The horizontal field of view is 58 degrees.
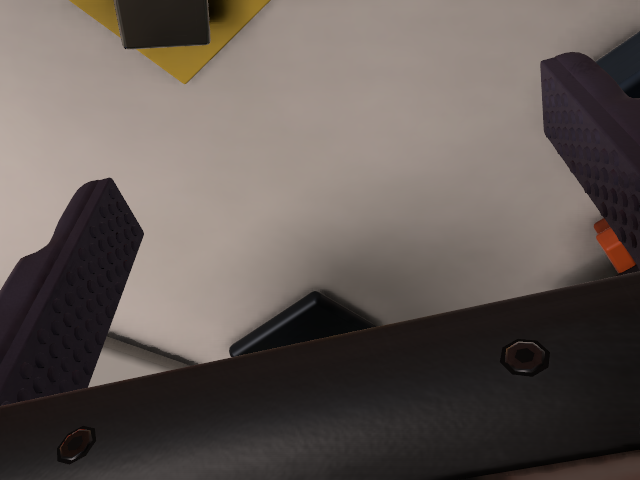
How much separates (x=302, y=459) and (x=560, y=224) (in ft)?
2.041

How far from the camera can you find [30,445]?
0.068 metres

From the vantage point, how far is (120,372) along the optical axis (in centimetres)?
59.5

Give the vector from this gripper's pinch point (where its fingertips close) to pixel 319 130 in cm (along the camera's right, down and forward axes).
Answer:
(-0.1, -6.2, 29.7)

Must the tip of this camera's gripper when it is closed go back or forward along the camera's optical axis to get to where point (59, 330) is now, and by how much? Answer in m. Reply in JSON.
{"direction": "back", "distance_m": 0.035}

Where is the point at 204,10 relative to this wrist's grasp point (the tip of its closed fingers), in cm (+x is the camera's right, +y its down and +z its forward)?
(-6.5, -10.6, 17.2)

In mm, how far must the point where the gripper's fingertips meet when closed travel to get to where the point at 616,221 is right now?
71

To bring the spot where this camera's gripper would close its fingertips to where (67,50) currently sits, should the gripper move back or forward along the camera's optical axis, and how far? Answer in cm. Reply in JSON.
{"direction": "forward", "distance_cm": 20.5}

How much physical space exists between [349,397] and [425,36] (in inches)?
15.29

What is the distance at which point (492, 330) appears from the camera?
0.062 meters

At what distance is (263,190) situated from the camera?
482 mm

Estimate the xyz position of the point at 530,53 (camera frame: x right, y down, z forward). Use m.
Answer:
(0.160, -0.142, 0.441)

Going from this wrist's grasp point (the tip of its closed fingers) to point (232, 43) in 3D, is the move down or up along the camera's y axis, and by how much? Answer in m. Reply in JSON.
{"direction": "up", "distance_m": 0.106}

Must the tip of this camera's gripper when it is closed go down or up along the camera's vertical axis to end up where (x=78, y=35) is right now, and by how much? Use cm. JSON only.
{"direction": "up", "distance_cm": 10.1}

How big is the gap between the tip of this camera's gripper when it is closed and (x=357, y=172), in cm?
34.4

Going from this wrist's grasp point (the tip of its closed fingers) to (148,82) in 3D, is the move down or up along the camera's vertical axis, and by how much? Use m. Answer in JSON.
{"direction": "up", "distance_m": 0.082}

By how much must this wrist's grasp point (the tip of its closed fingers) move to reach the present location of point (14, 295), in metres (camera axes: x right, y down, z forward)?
(-0.064, 0.034, -0.032)

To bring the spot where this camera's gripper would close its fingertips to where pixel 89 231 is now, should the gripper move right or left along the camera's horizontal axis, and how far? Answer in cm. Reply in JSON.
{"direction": "left", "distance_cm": 5.5}

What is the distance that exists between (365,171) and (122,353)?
30.3 cm

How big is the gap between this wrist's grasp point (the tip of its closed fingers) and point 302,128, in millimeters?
299
